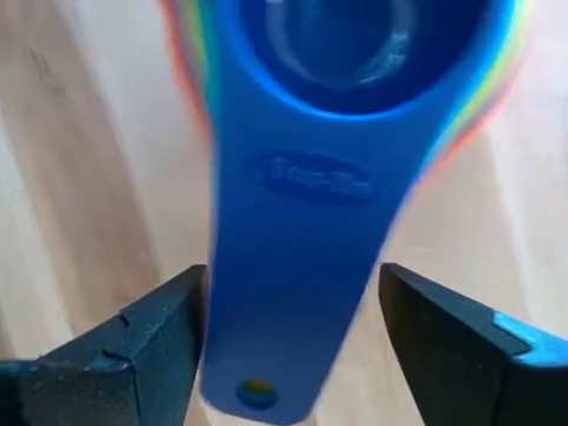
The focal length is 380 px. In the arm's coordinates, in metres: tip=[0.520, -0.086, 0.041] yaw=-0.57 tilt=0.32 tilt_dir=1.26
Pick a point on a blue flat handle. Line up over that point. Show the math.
Blue flat handle: at (290, 238)
Going straight down, the gripper lands at: (297, 279)
Offset right in the picture ≈ -0.003 m
Offset up in the picture ≈ 0.015 m
Picture right, in the arm's axes = (cos(yaw), sin(yaw)) = (cos(-0.57), sin(-0.57)) = (0.842, -0.540)
Picture up, in the arm's axes = (-sin(yaw), cos(yaw)) = (0.540, 0.842)
Move = offset right × picture right + offset up × picture up = -0.003 × (0.842, -0.540) + 0.015 × (0.540, 0.842) = (0.006, 0.014) m
Goal = tip + move = (0.520, -0.086) + (0.006, 0.014) = (0.526, -0.072) m
Length of the move = √(0.006² + 0.014²) = 0.015 m
Lined up before moving (within 0.02 m)? 0.015 < 0.02, so yes
